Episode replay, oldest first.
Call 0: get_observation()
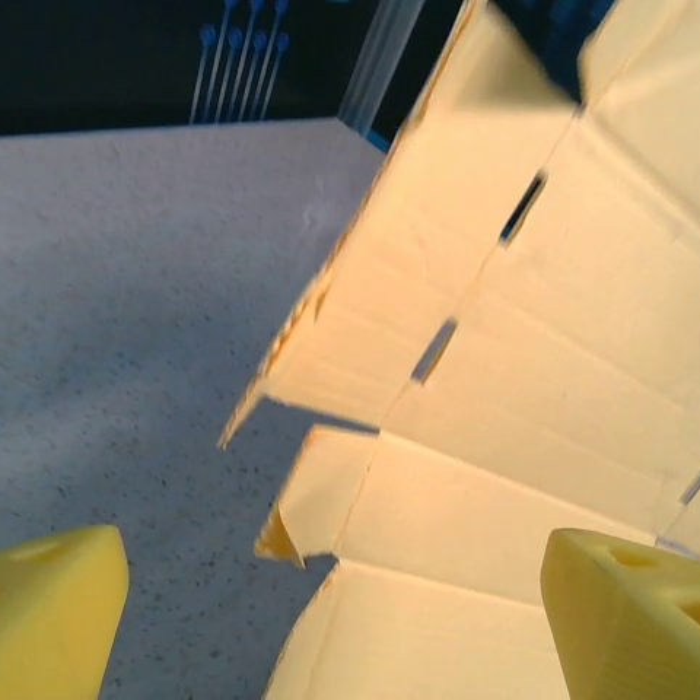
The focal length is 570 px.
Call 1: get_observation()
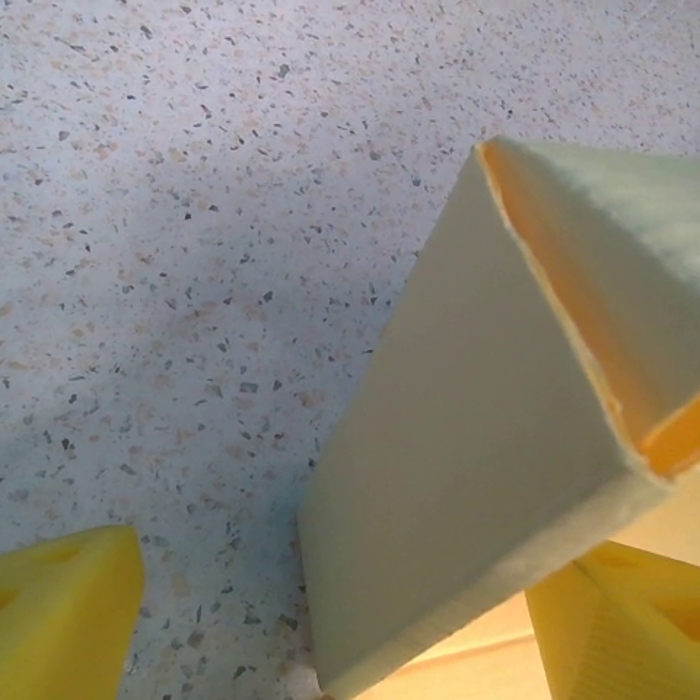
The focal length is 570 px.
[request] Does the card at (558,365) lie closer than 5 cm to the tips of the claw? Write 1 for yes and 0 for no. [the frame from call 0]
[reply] 0
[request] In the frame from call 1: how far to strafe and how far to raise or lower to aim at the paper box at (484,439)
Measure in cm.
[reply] right 1.7 cm and up 3.5 cm
